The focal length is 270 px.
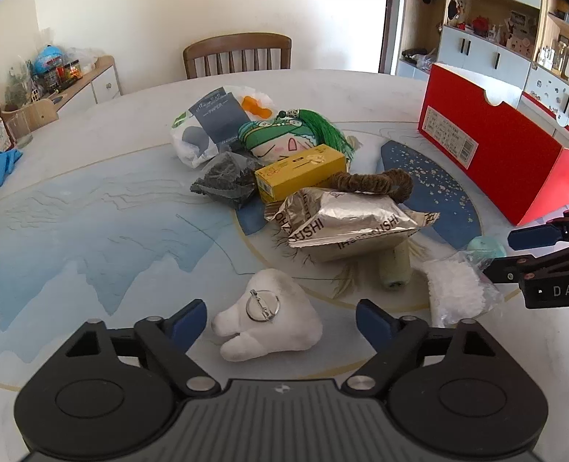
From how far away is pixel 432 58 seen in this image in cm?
206.6

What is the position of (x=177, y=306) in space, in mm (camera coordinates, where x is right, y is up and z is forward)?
(-72, -51, 168)

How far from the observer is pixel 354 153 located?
0.973 ft

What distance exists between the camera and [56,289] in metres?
0.168

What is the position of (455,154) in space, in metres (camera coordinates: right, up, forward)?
(0.222, 0.101, 0.294)

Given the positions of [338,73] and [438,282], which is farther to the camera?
[338,73]

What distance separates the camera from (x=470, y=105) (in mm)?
244

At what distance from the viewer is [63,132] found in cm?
39.8

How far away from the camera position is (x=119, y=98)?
1.594 ft

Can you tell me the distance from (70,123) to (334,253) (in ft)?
2.009

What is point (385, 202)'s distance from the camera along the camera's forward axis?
0.547 ft

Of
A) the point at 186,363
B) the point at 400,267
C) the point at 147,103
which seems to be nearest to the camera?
the point at 186,363

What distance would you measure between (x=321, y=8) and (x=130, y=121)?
1106 millimetres

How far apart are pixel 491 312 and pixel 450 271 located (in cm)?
6.0

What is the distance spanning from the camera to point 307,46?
3.554 feet

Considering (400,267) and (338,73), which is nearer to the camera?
(400,267)

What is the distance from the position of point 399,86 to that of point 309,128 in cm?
42.5

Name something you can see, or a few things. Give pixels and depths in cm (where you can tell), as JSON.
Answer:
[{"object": "cluttered sideboard", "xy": [64, 78]}, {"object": "chair", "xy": [236, 52], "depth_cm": 99.2}, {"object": "white tooth-shaped plush", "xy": [265, 323], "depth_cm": 13.8}]
